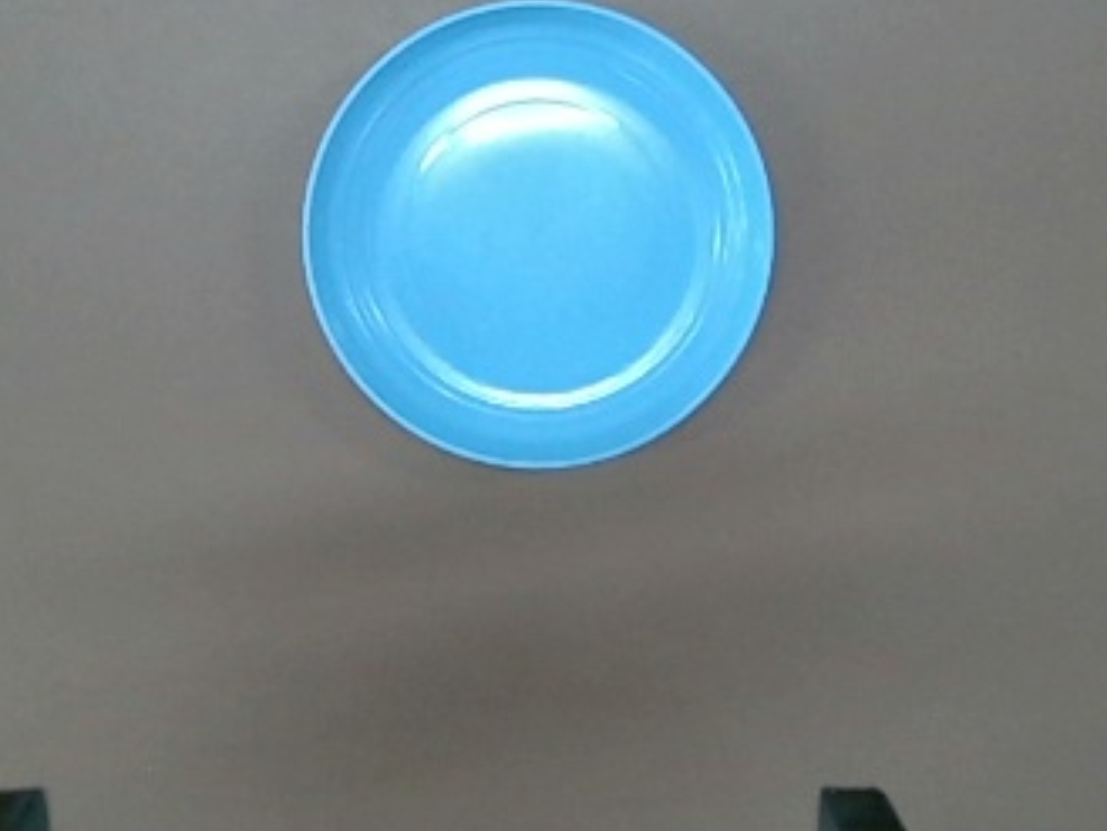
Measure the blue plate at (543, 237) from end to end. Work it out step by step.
True span ≈ 19.9 cm
Edge pixels: (301, 235), (775, 235)
Span in the image = 775 - 301 = 474 px
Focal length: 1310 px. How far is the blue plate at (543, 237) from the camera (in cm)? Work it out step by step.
Depth = focal length · true span / span in the image = 1310 · 19.9 / 474 = 55.0 cm
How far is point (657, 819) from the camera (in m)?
0.601
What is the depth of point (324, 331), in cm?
55.0
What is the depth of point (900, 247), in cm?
57.4
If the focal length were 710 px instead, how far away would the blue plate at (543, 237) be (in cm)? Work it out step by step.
Depth = focal length · true span / span in the image = 710 · 19.9 / 474 = 29.8 cm
